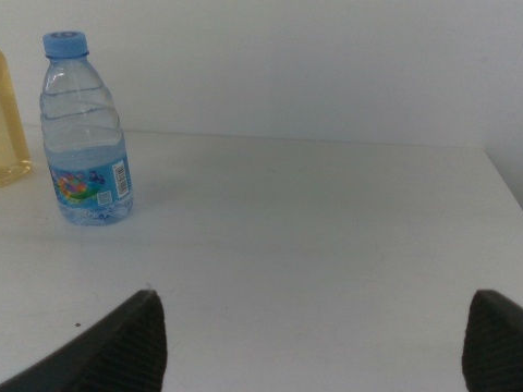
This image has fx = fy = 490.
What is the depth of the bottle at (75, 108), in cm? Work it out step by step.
Physical size ≈ 16.2 cm
Endpoints: (58, 32), (103, 223)
Size in pixels = √((103 - 58)² + (223 - 32)²) = 196 px
Depth = focal length · physical size / size in pixels = 490 · 16.2 / 196 = 40.5 cm
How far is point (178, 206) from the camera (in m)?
0.482
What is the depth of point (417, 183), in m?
0.542
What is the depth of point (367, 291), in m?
0.378
